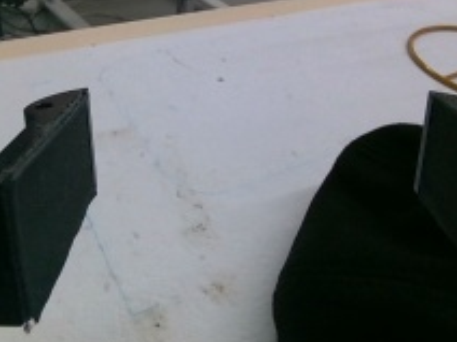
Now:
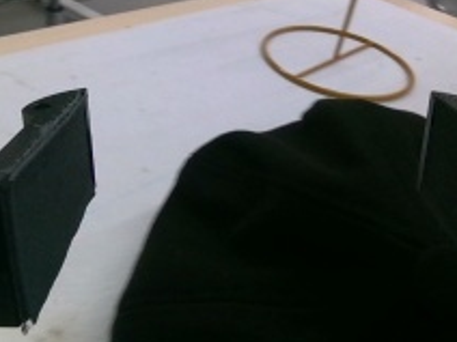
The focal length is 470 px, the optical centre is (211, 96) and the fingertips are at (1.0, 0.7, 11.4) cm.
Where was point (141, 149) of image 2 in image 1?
[289, 133]
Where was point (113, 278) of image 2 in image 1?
[268, 247]
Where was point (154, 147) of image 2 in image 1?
[301, 132]
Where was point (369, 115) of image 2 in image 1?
out of view
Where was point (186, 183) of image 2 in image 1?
[345, 168]
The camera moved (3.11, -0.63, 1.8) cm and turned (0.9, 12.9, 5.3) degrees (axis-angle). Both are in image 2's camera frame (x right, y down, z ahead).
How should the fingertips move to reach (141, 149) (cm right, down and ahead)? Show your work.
In image 1: (289, 133)
Lens distortion: small
Corrected for the turn = (289, 133) rotated by (-0.9, -12.9, -5.3) degrees = (186, 138)
Shift in x = 186 − 141 = 45 px
Pixels from centre = 186 − 211 = -25 px
Depth = (focal length × move right − pixels from centre × move ahead) / shift = (470 × 3.11 − (-25) × 1.8) / 45 = (1461.7 − (-45)) / 45 = 1506.7 / 45 = 33.5 cm
Right of the camera = (x − centre x) × depth / focal length = (141 − 211) × 33.5 / 470 = -5.0 cm
Down from the camera = (y − centre y) × depth / focal length = (149 − 96) × 33.5 / 470 = 3.8 cm
Offset = (right, down, depth) − fingertips = (-5.0, 3.8, 33.5) − (1.0, 0.7, 11.4) = (-6.0, 3.1, 22.1) cm
Would closing now pinch that exact spot? no
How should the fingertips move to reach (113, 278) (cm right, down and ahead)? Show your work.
In image 1: (268, 247)
Lens distortion: small
Corrected for the turn = (268, 247) rotated by (-0.9, -12.9, -5.3) degrees = (176, 253)
Shift in x = 176 − 113 = 63 px
Pixels from centre = 176 − 211 = -35 px
Depth = (focal length × move right − pixels from centre × move ahead) / shift = (470 × 3.11 − (-35) × 1.8) / 63 = (1461.7 − (-63)) / 63 = 1524.7 / 63 = 24.2 cm
Right of the camera = (x − centre x) × depth / focal length = (113 − 211) × 24.2 / 470 = -5.0 cm
Down from the camera = (y − centre y) × depth / focal length = (278 − 96) × 24.2 / 470 = 9.4 cm
Offset = (right, down, depth) − fingertips = (-5.0, 9.4, 24.2) − (1.0, 0.7, 11.4) = (-6.0, 8.7, 12.8) cm
Would closing now pinch that exact spot? no
